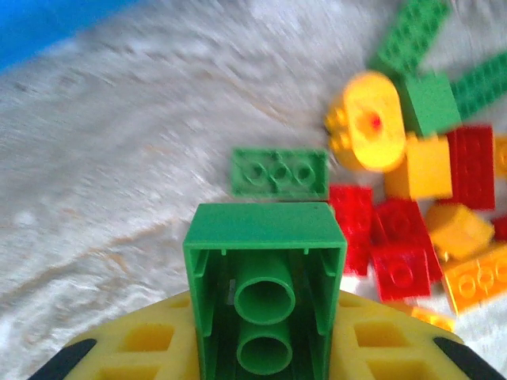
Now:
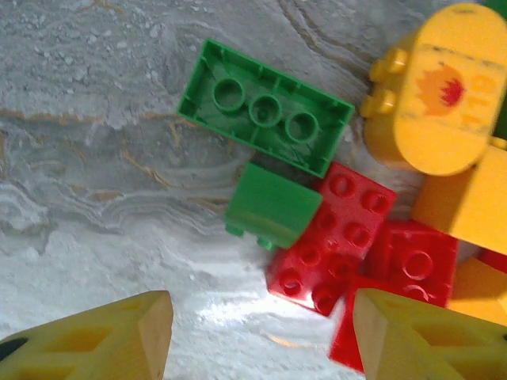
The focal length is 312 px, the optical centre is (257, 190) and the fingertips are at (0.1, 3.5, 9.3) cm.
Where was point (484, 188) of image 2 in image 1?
[416, 165]
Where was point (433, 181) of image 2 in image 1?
[388, 173]
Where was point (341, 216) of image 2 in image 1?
[348, 215]
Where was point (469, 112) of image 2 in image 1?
[389, 128]
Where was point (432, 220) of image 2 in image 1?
[398, 195]
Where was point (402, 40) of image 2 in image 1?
[335, 101]
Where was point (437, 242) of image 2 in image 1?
[406, 206]
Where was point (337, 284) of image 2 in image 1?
[363, 256]
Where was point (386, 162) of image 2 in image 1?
[358, 173]
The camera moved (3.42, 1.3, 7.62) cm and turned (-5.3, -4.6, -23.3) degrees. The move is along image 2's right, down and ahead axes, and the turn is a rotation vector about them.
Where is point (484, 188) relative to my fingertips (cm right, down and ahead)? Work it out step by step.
Match in image 1: (416, 165)
Lens distortion: small
With the camera's turn undone = (416, 165) rotated by (5.3, 4.6, 23.3) degrees = (451, 208)
Parallax in x = 451 - 484 = -33 px
Pixels from centre = 451 - 257 = 194 px
Depth = (focal length * move right - pixels from centre * move ahead) / parallax = (312 * 3.42 - 194 * 7.62) / (-33) = (1067.04 - 1478.28) / (-33) = -411.24 / (-33) = 12.5 cm
Right of the camera ~ 9.3 cm
Down from the camera ~ -0.1 cm
Offset = (right, down, depth) - fingertips = (9.3, -0.1, 12.5) - (0.1, 3.5, 9.3) = (9.2, -3.6, 3.2) cm
Would closing now pinch that exact spot? no
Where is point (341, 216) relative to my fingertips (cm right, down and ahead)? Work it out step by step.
Match in image 1: (348, 215)
Lens distortion: small
With the camera's turn undone = (348, 215) rotated by (5.3, 4.6, 23.3) degrees = (362, 227)
Parallax in x = 362 - 341 = 21 px
Pixels from centre = 362 - 257 = 105 px
Depth = (focal length * move right - pixels from centre * move ahead) / parallax = (312 * 3.42 - 105 * 7.62) / 21 = (1067.04 - 800.1) / 21 = 266.94 / 21 = 12.7 cm
Right of the camera = (x - centre x) * depth / focal length = (341 - 257) * 12.7 / 312 = 3.4 cm
Down from the camera = (y - centre y) * depth / focal length = (216 - 190) * 12.7 / 312 = 1.1 cm
Offset = (right, down, depth) - fingertips = (3.4, 1.1, 12.7) - (0.1, 3.5, 9.3) = (3.3, -2.4, 3.4) cm
Would closing now pinch that exact spot? no
